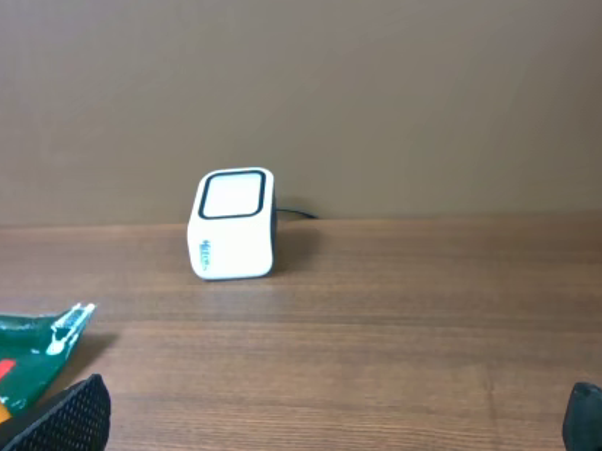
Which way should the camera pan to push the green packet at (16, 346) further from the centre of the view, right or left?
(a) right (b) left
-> (a) right
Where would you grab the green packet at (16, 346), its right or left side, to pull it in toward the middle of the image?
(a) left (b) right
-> (b) right
